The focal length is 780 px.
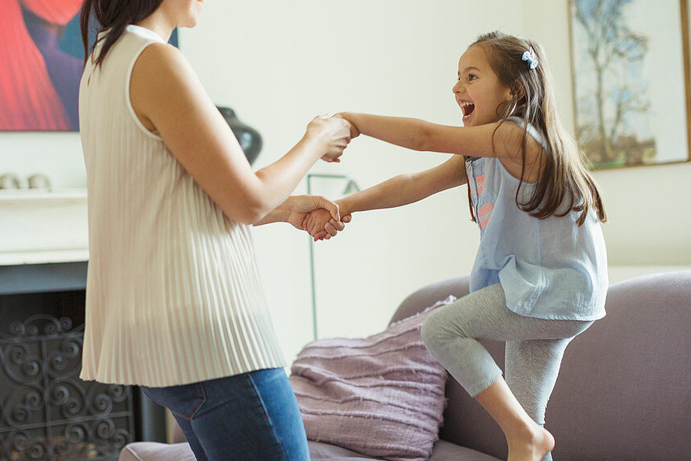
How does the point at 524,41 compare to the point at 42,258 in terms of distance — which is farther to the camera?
the point at 42,258

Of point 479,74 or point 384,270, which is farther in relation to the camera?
point 384,270

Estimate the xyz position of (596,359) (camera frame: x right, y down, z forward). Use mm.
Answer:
(638, 329, 1995)

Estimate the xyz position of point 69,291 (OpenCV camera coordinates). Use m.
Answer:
(-1.22, 0.27, 3.40)

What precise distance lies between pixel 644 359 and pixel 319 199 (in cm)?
87

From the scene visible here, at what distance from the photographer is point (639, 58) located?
155 inches

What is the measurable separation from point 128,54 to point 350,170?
2.95 meters

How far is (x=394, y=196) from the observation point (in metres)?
1.74

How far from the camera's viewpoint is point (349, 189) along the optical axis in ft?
11.8

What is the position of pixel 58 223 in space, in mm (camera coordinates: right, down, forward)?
(-1178, -28, 3160)

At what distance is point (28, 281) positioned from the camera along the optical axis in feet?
10.3

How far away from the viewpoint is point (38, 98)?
10.3 ft

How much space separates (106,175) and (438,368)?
1514 millimetres

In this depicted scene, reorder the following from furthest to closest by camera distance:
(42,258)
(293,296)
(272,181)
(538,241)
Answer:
(293,296)
(42,258)
(538,241)
(272,181)

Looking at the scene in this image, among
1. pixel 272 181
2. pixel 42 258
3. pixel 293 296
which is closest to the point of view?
pixel 272 181

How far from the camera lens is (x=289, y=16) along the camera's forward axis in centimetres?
381

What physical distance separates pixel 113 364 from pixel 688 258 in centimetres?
348

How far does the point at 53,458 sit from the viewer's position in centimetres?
323

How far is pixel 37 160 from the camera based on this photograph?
10.5 ft

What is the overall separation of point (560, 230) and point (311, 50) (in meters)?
2.65

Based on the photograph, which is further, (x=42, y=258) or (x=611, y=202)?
(x=611, y=202)

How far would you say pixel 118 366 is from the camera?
1011 mm

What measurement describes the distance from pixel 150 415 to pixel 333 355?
120cm
